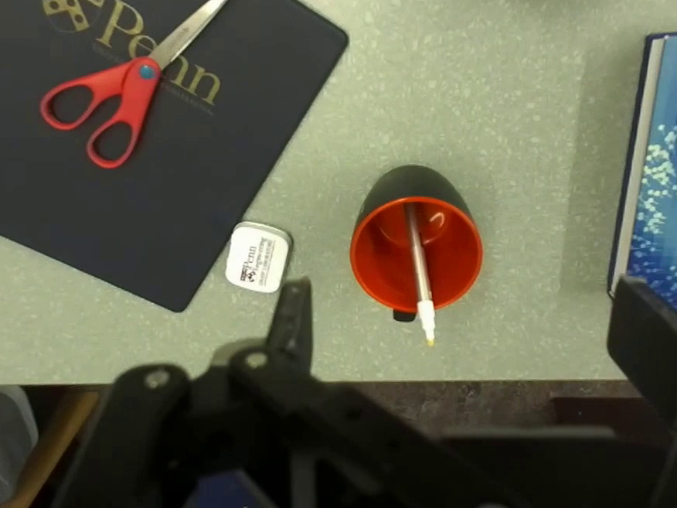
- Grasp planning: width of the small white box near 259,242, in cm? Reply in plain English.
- roughly 5.0 centimetres
